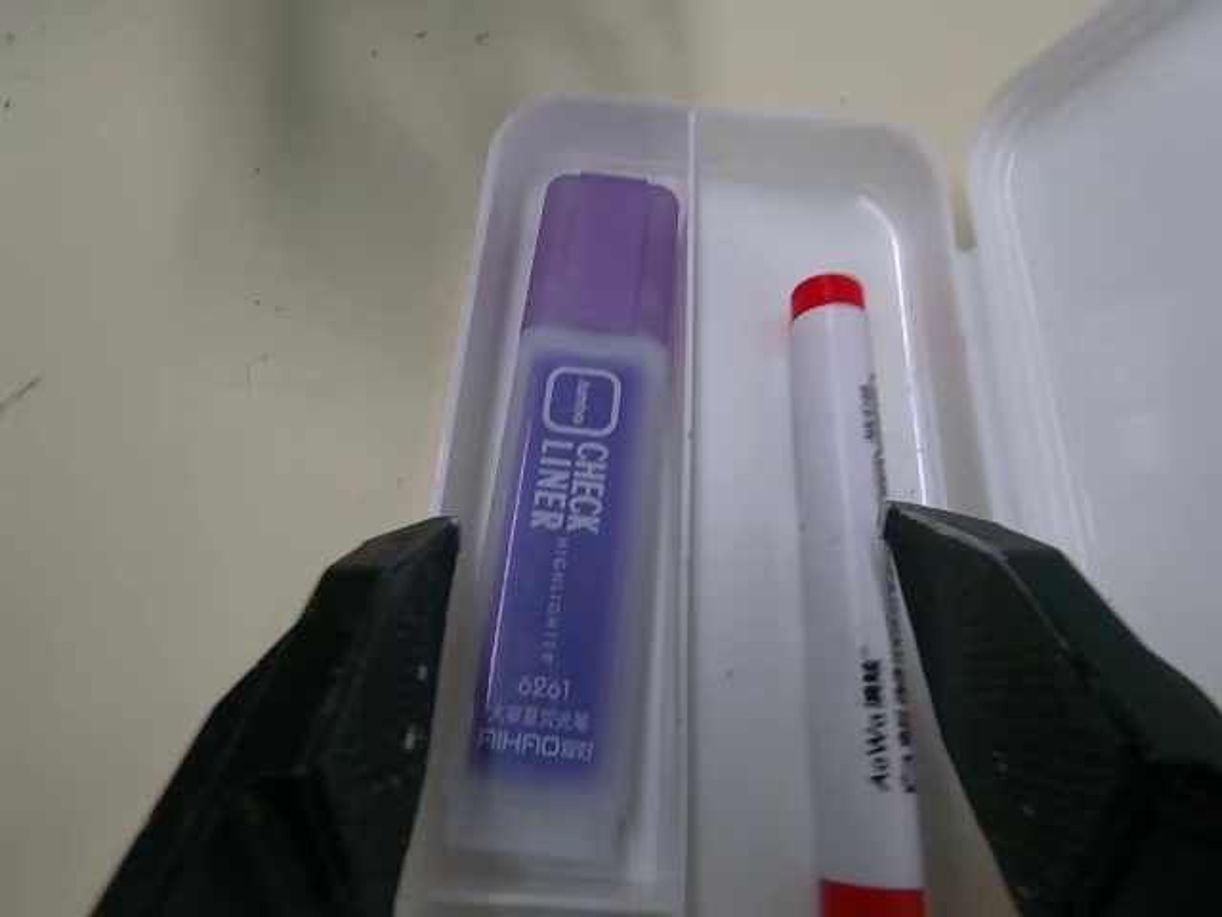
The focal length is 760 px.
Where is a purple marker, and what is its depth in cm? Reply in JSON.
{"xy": [566, 583], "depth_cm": 10.4}
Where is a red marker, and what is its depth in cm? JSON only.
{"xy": [867, 841], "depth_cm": 10.1}
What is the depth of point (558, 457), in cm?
11.0
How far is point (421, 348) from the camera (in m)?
0.135
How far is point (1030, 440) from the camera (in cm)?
12.6
